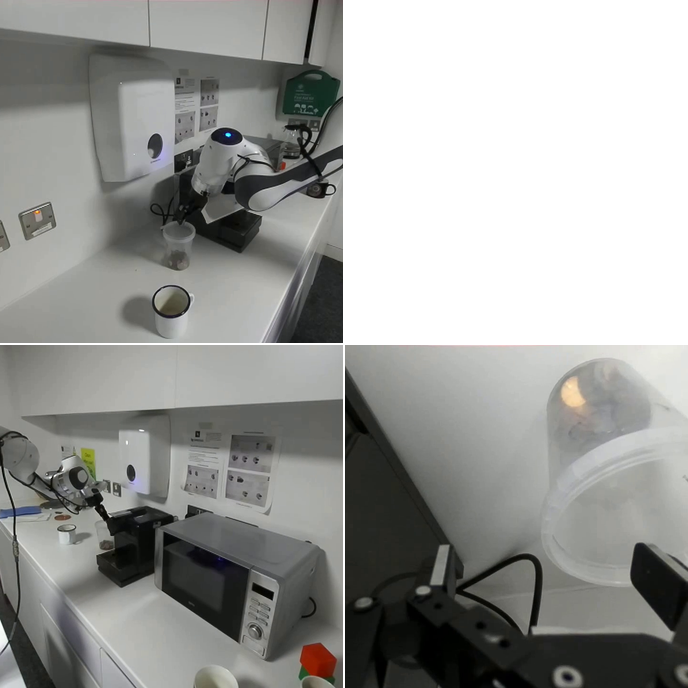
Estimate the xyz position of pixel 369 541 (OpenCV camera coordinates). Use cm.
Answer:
(-10.3, 1.7, 21.8)

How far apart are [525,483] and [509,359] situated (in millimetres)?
117

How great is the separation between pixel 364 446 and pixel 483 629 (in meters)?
0.197

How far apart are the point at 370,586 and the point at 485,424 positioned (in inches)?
6.23

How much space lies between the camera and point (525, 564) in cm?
41.4

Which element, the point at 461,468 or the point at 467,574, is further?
the point at 467,574

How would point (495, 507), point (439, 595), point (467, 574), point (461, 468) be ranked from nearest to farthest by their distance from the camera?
point (439, 595), point (461, 468), point (495, 507), point (467, 574)

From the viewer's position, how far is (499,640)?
0.279 feet

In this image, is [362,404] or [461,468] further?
[461,468]

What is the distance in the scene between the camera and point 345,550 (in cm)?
19.0

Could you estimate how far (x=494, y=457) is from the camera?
29.9 centimetres

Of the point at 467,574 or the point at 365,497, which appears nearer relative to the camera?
the point at 365,497

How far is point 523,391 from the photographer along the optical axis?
25.7cm

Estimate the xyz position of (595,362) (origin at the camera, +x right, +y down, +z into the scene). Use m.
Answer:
(0.056, -0.111, 0.244)

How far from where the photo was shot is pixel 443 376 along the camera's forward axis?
9.62 inches

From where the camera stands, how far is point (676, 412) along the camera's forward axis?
17.7 cm

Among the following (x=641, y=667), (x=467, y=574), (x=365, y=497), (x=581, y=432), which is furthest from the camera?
(x=467, y=574)

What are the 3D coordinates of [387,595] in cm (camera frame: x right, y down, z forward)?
(-9.4, 5.8, 22.9)

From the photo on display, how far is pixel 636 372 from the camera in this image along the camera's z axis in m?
0.241

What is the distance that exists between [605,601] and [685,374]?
275mm

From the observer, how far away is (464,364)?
9.42 inches

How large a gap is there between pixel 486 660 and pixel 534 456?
0.240 meters

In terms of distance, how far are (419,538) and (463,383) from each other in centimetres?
14.4
